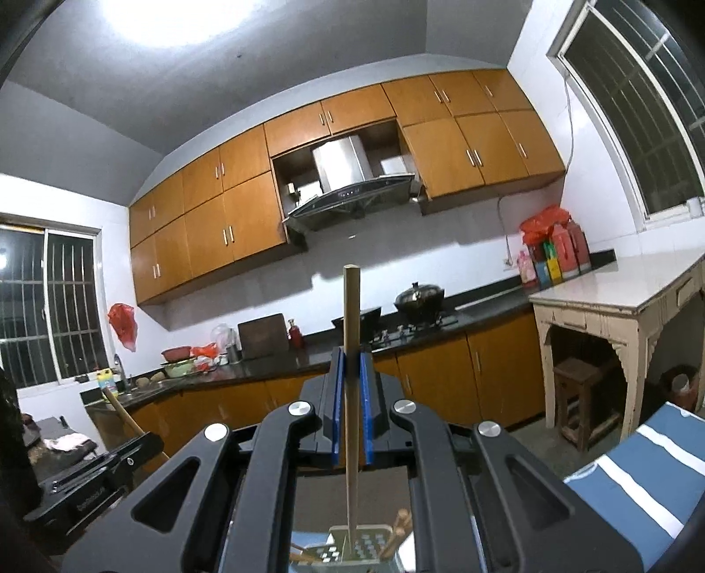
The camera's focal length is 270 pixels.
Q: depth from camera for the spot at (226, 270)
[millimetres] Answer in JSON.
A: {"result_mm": 1832}
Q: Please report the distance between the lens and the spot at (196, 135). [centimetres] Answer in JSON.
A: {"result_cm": 182.2}
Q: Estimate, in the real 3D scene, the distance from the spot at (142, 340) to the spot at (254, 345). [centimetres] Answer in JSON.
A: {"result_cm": 111.6}
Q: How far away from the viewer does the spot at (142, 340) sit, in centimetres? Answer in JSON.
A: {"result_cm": 185.3}
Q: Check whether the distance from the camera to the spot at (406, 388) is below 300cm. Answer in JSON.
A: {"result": true}
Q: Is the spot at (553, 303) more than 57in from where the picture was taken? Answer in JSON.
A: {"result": false}
